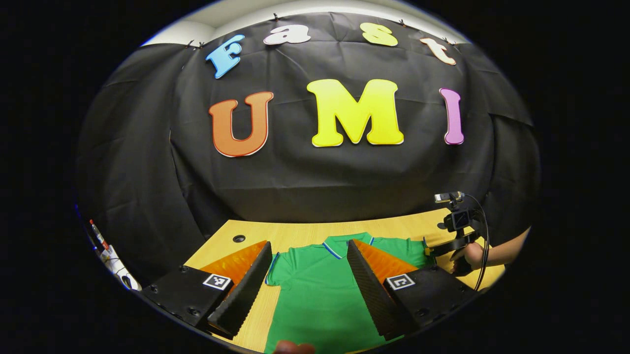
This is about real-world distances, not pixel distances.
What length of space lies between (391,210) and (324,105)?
0.54 metres

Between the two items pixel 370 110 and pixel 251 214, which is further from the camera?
pixel 251 214

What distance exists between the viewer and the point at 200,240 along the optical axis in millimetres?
636

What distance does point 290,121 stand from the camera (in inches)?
21.18

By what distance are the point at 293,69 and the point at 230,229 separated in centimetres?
80.4

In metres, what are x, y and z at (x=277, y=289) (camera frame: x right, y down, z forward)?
(-0.090, 0.309, 0.289)

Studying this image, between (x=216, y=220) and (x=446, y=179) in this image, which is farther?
(x=216, y=220)

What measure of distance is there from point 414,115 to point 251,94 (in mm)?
659

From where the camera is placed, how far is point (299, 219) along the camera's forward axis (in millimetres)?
639

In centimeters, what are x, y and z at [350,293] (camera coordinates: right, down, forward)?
(8.6, 30.3, 26.7)

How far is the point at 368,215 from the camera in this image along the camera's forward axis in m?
0.61

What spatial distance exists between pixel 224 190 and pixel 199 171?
17.0 centimetres

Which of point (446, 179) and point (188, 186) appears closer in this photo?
point (446, 179)

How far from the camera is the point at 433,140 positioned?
487 mm

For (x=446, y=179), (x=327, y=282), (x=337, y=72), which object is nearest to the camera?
(x=327, y=282)

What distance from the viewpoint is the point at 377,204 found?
0.60 meters

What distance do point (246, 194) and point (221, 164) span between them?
0.616ft

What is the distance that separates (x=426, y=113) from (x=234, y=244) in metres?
0.94

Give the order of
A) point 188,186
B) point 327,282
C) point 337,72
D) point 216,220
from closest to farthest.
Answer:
point 327,282, point 337,72, point 188,186, point 216,220

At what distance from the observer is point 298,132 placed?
0.55m

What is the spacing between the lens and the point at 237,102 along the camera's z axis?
0.53 meters

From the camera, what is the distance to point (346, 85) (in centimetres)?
48.2

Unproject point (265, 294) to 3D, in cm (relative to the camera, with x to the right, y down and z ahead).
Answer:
(-11.7, 31.5, 26.9)
